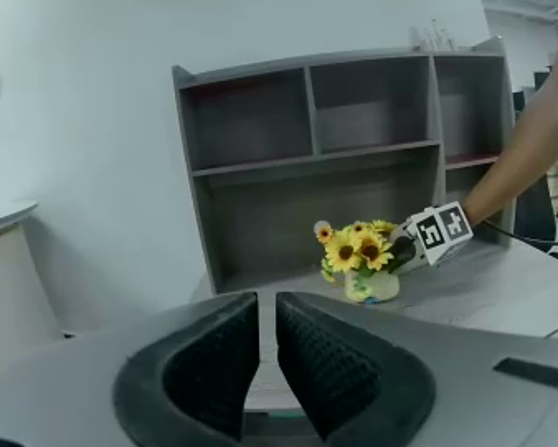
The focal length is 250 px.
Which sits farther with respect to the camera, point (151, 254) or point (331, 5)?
point (151, 254)

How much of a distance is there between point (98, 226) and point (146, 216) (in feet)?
0.686

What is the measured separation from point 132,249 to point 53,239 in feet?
1.250

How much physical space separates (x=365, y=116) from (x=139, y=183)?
721 mm

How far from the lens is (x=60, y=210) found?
75.1 centimetres

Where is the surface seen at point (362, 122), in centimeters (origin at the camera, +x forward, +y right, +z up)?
(64.3, 23.9, 27.7)

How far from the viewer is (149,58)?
1.936 feet

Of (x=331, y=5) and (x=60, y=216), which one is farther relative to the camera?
(x=60, y=216)

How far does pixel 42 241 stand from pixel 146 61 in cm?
83.5

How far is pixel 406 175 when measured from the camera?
0.677 metres

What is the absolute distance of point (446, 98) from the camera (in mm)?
589

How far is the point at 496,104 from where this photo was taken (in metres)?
0.559

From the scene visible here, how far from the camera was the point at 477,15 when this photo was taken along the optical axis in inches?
20.67

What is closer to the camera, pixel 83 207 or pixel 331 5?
pixel 331 5

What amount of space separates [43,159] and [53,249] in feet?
1.196

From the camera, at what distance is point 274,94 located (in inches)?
23.93

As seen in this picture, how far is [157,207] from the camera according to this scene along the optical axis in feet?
2.441

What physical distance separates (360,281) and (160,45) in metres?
0.842

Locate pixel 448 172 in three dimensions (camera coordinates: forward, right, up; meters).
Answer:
(0.679, 0.526, 0.139)

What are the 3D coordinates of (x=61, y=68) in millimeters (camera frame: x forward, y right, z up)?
(581, -766, 503)

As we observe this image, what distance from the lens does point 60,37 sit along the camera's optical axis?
53.9 cm
